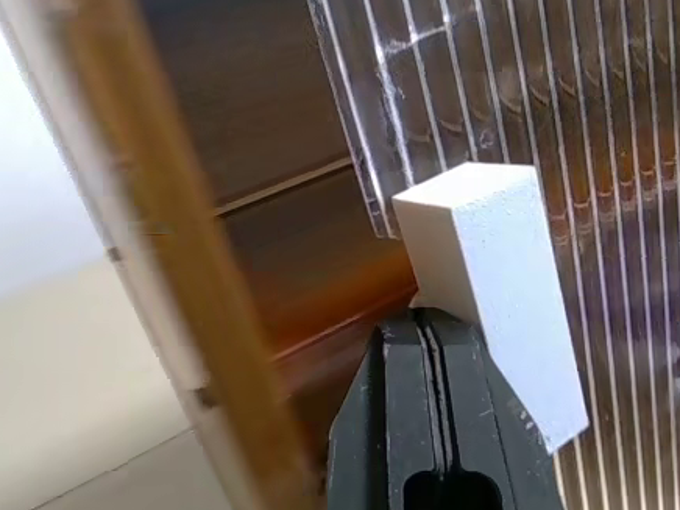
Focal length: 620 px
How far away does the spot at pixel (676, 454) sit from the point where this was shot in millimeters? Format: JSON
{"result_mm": 167}
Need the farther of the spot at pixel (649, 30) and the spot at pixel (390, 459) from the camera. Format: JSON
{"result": "spot at pixel (649, 30)"}
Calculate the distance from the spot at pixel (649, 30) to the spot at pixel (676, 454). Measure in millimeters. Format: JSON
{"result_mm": 116}
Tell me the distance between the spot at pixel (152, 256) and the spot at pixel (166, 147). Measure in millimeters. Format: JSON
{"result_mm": 18}
